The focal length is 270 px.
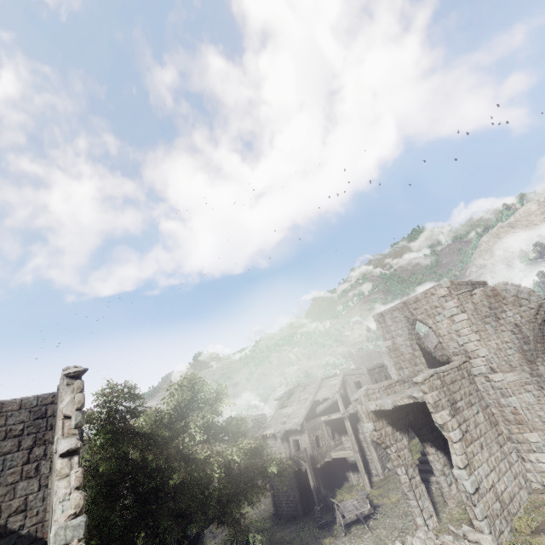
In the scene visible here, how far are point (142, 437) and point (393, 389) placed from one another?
13.5 meters

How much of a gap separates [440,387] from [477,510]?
4609 mm

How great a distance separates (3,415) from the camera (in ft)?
29.0

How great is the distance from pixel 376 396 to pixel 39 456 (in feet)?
49.0

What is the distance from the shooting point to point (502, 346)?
14.7 meters

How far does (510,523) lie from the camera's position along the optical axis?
37.3 ft

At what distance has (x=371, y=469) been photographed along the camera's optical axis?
22.7 m

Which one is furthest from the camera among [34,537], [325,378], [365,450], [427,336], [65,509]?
[427,336]

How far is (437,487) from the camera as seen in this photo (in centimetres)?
1684

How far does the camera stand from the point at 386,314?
2003cm

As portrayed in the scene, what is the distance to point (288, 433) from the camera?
23.4 meters

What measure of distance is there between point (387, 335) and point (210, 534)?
78.3 ft

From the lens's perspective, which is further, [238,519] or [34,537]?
[238,519]

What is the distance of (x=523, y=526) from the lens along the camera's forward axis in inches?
438

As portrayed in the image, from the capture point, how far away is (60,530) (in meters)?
5.27

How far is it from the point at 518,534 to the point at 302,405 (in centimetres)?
1561

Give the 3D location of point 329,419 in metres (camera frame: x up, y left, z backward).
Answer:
(-12.70, -4.90, -23.56)

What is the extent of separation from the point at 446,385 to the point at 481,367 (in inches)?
121

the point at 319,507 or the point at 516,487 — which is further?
the point at 319,507

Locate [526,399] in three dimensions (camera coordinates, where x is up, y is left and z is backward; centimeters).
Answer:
(-642, -1282, -1374)

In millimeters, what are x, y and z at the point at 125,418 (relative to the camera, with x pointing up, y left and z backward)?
(-7030, 7071, -13117)

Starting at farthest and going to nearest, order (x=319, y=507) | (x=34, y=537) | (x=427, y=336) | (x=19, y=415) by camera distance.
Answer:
1. (x=427, y=336)
2. (x=319, y=507)
3. (x=19, y=415)
4. (x=34, y=537)

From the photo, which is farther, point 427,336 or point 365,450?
point 427,336
